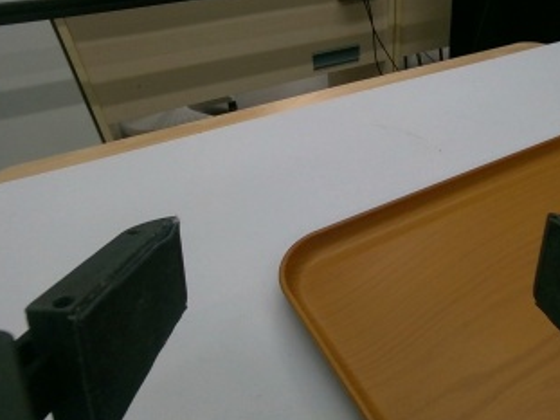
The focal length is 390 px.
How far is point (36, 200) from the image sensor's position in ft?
1.060

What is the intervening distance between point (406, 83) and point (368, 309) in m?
0.351

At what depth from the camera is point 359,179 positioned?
285mm

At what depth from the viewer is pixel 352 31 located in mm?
1456

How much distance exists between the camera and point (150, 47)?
4.151ft

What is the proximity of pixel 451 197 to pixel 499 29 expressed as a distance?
1.252 m

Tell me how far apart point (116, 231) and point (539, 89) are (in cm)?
42.8

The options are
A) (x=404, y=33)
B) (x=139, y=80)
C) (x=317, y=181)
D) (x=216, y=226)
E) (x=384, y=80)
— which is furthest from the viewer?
(x=404, y=33)

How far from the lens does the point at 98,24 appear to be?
3.878 ft

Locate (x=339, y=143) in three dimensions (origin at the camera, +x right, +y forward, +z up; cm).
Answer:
(5.3, 33.9, 5.8)

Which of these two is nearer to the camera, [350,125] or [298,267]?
[298,267]

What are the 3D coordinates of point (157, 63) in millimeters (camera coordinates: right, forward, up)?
(-390, 1299, 470)

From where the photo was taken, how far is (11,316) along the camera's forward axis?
219 mm

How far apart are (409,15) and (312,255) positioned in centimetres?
156.5

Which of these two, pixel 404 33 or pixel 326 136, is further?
pixel 404 33

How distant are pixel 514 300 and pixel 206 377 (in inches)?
5.64

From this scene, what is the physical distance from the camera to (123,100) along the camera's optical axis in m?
1.316

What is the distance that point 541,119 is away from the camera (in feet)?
1.077

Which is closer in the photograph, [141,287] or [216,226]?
[141,287]

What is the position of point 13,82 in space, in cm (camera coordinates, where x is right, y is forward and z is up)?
(-73.3, 115.4, 35.5)

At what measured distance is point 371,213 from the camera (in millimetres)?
227

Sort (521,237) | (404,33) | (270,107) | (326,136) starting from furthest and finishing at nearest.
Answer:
(404,33), (270,107), (326,136), (521,237)

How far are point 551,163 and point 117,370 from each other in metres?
0.301
